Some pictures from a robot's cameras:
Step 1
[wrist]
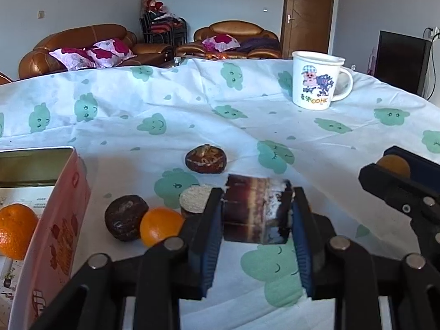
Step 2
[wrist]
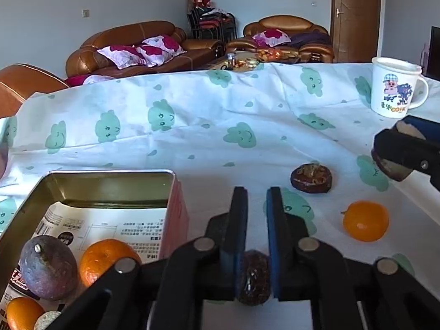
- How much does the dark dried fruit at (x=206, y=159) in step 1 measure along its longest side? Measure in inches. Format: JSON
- {"answer_in": 1.7}
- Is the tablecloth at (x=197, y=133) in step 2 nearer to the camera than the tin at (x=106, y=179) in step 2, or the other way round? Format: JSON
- {"answer": "tin"}
